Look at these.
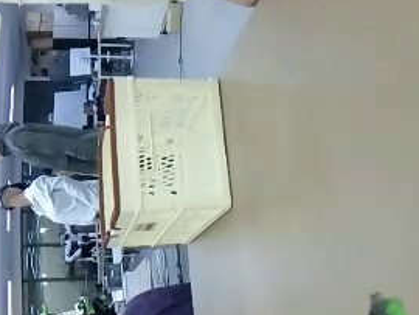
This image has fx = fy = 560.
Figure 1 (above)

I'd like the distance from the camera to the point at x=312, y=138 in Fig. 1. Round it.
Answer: The distance between the lens and the point at x=312, y=138 in Fig. 1 is 0.65 metres.
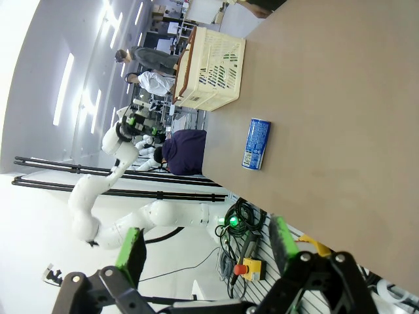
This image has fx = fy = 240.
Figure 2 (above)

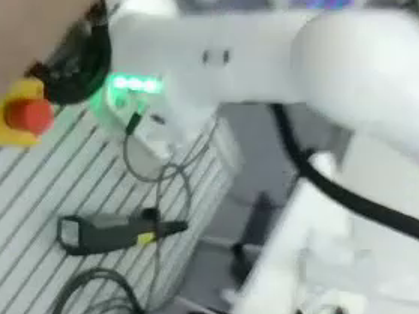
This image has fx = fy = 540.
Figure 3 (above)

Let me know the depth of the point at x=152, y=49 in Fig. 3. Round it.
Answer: Measured from the camera, the point at x=152, y=49 in Fig. 3 is 0.69 metres away.
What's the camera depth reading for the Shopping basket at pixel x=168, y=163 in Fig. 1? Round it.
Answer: Seen from the camera, the Shopping basket at pixel x=168, y=163 in Fig. 1 lies at a depth of 0.95 metres.
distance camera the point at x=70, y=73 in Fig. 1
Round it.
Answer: In camera coordinates, the point at x=70, y=73 in Fig. 1 has a depth of 5.20 metres.
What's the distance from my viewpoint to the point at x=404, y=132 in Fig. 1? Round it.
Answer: Seen from the camera, the point at x=404, y=132 in Fig. 1 lies at a depth of 0.46 metres.
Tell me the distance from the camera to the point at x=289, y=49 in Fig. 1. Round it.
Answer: Measured from the camera, the point at x=289, y=49 in Fig. 1 is 0.71 metres away.
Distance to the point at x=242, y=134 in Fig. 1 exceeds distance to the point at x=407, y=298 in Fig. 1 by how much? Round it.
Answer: The range offset of the point at x=242, y=134 in Fig. 1 beyond the point at x=407, y=298 in Fig. 1 is 0.45 metres.
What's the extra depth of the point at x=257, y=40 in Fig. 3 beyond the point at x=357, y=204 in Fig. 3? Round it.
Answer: The depth offset of the point at x=257, y=40 in Fig. 3 relative to the point at x=357, y=204 in Fig. 3 is 0.08 metres.
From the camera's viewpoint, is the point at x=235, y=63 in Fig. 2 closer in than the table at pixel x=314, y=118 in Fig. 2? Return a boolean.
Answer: false
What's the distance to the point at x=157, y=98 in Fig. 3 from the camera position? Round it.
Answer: Along the camera's viewing axis, the point at x=157, y=98 in Fig. 3 is 0.72 metres out.
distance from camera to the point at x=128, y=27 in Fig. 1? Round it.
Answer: In camera coordinates, the point at x=128, y=27 in Fig. 1 has a depth of 5.08 metres.
